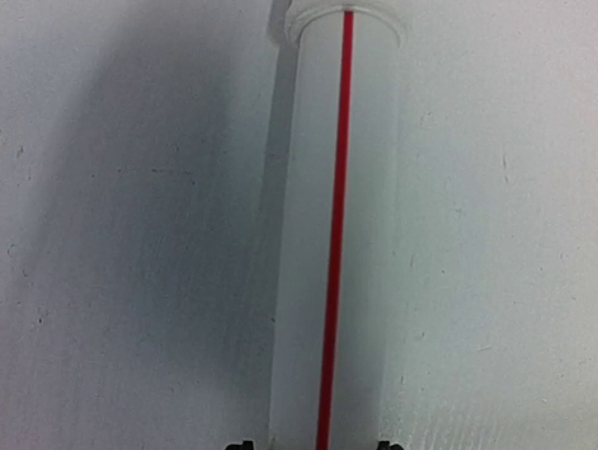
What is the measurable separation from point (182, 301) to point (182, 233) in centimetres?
1.8

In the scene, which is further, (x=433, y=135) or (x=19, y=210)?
(x=433, y=135)

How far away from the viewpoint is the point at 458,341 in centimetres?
12.0

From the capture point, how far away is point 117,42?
0.118m

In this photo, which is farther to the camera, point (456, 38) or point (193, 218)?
point (456, 38)

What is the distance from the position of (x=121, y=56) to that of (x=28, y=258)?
6.5cm

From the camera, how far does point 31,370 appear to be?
0.102m

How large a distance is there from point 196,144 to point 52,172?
0.043 metres

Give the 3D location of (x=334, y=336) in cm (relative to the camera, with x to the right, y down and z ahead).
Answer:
(0.7, 2.2, 8.4)

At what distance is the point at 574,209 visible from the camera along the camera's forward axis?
13.3 centimetres

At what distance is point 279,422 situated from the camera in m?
0.085

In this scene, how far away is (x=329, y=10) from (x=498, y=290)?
9.5 cm

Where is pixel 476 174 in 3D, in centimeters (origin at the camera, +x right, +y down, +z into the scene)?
(5.6, -1.6, 12.8)

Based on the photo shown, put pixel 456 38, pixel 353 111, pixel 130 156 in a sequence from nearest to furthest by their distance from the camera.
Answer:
pixel 353 111 → pixel 130 156 → pixel 456 38

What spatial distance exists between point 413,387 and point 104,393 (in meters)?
0.087

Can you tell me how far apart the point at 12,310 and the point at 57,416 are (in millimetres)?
32

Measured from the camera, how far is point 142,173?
0.373 feet

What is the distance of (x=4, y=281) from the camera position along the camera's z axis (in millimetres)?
104

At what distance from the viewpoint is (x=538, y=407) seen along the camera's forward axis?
0.121 meters

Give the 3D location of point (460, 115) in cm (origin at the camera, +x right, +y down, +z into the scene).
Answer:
(5.2, -3.6, 13.0)

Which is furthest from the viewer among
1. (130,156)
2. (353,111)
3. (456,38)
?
(456,38)

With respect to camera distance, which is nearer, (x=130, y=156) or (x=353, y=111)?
(x=353, y=111)

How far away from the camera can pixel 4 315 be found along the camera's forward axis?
0.336 feet
